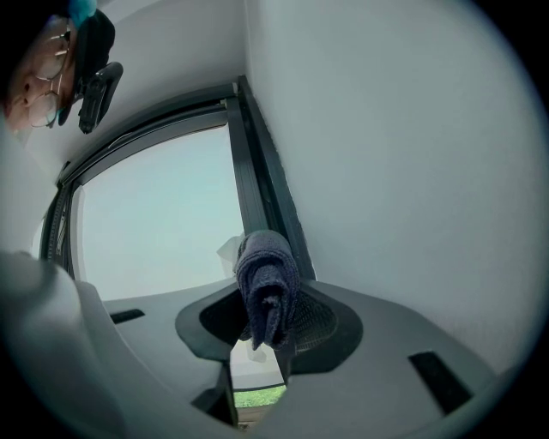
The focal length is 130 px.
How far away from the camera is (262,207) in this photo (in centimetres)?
16.7

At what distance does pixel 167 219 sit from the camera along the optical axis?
286 mm

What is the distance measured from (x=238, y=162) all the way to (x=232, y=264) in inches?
7.91

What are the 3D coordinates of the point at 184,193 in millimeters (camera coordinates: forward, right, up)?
(305, -240, 63)

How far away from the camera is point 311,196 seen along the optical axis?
0.362ft

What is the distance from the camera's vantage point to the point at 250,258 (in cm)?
8.5

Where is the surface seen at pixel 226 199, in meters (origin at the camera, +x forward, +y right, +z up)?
(0.318, -0.121, 0.045)

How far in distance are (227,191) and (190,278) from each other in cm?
23.9

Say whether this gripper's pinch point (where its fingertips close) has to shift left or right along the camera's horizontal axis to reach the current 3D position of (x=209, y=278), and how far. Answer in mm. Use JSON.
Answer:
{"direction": "left", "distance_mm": 148}

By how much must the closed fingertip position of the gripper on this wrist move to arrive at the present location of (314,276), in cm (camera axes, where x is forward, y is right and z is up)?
(1.5, 4.7, -0.7)

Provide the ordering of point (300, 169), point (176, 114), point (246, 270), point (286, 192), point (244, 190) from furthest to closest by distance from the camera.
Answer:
point (176, 114)
point (244, 190)
point (286, 192)
point (300, 169)
point (246, 270)

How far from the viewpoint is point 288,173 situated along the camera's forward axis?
0.487ft

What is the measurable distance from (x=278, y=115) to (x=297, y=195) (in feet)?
0.332

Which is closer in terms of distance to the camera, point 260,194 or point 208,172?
point 260,194

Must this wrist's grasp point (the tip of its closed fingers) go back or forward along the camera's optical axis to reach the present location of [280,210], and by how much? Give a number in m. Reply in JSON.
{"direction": "forward", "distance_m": 0.036}

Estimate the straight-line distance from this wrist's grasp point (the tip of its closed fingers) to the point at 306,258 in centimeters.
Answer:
4.6

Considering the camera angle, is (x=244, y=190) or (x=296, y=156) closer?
(x=296, y=156)

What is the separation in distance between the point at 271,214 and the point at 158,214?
33.2 cm

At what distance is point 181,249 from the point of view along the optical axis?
0.913 ft

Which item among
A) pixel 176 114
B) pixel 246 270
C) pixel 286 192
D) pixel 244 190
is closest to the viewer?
pixel 246 270

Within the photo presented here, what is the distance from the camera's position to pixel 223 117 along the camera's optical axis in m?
0.314

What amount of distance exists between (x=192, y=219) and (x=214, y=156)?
18.7 centimetres

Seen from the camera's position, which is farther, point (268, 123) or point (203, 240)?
point (203, 240)

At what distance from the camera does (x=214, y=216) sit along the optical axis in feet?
1.002

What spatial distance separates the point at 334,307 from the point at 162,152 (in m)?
0.529

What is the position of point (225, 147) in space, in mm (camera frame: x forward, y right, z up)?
(342, -145, 207)

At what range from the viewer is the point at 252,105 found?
0.203m
